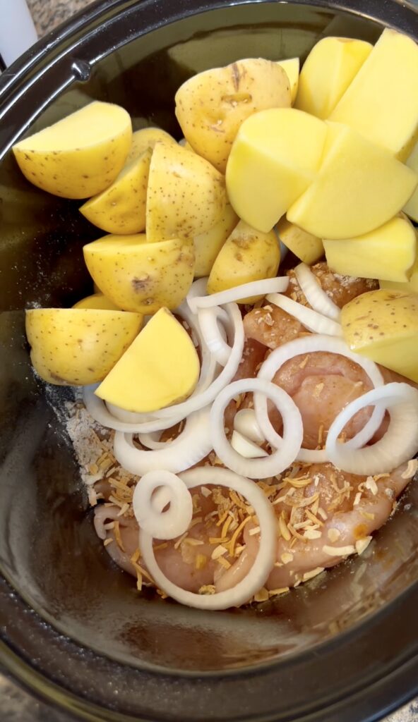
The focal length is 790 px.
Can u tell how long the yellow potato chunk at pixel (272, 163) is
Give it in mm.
Roughly 58 mm.
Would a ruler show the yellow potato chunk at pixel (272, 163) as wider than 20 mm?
yes
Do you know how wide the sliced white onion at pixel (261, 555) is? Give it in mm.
It's about 67 mm across.
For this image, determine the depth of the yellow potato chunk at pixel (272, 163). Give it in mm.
Estimated at 369 mm.
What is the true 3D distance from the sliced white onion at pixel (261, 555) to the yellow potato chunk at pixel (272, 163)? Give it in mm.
Best guess: 185 mm.
